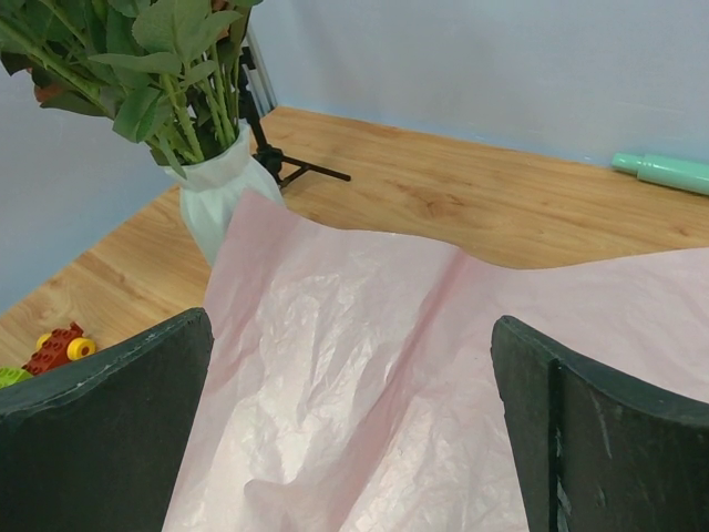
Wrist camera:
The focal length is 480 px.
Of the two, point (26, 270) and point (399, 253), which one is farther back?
Point (26, 270)
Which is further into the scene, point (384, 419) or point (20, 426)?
Point (384, 419)
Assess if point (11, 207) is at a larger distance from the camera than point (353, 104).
Nope
